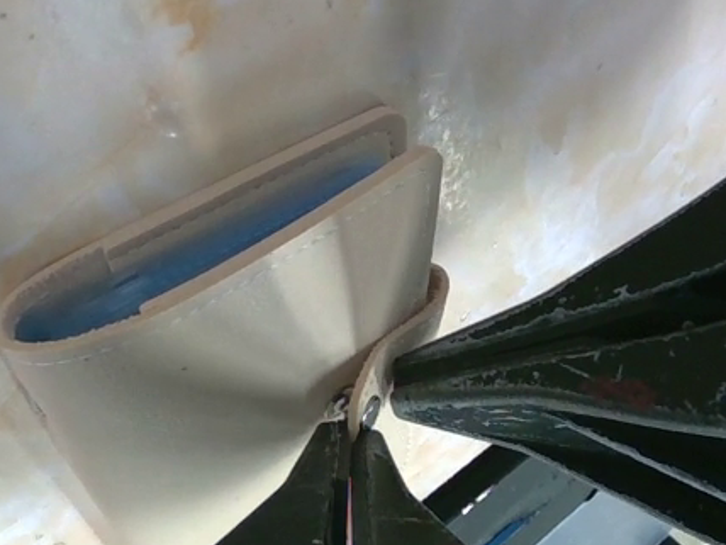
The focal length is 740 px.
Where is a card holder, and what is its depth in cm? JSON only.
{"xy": [189, 335], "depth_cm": 11.0}
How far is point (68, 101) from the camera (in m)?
0.09
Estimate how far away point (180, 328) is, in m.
0.11
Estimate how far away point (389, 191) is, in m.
0.12
